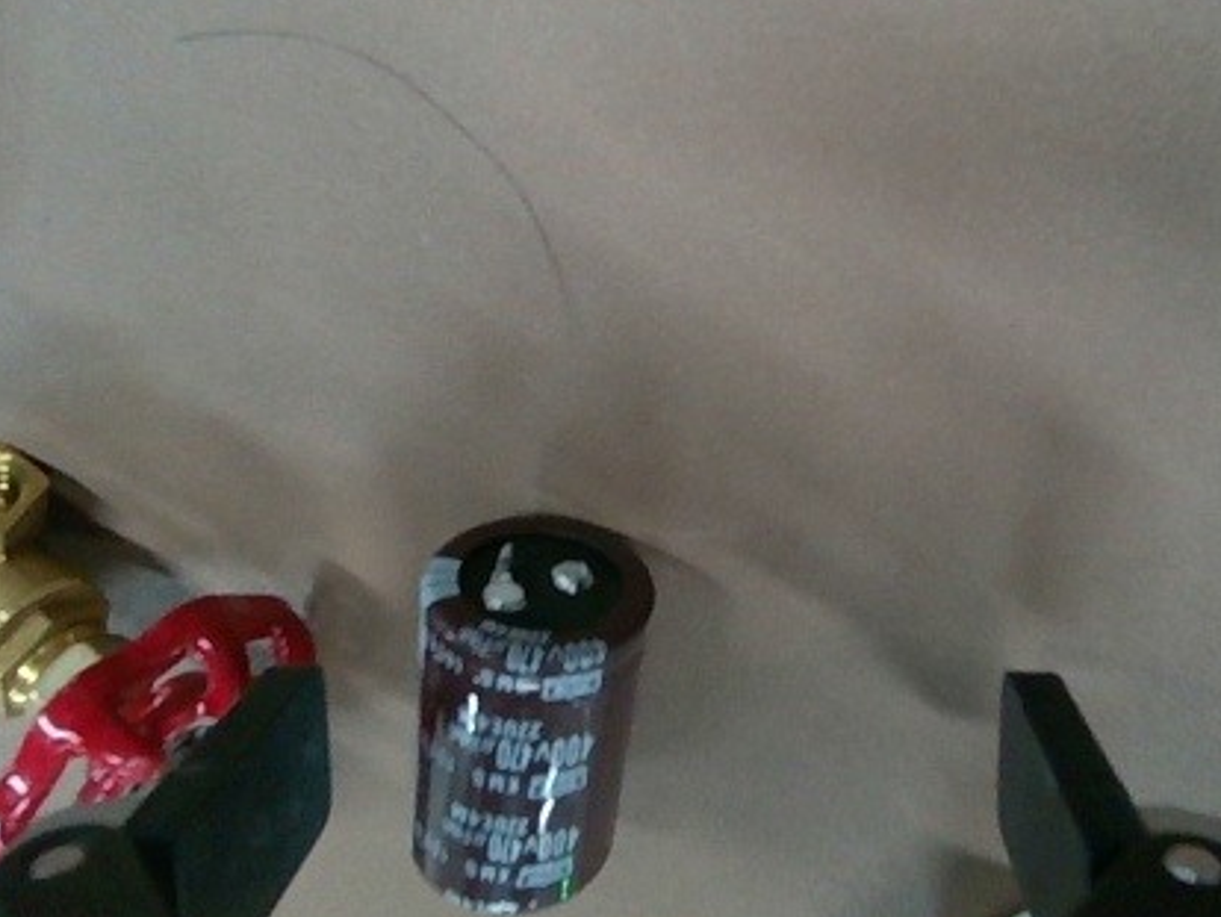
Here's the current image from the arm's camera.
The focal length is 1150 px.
Ignore everything else; how wide is the electrolytic capacitor located at <532, 750>? Roughly is fine.
3 cm, roughly.
depth of the brass valve located at <36, 659>
Roughly is fine.
Somewhere near 17 cm.
How long is the electrolytic capacitor located at <532, 750> please? Roughly is fine.
About 5 cm.
Need depth of the electrolytic capacitor located at <532, 750> from the camera. Roughly is fine.
It's about 14 cm away.
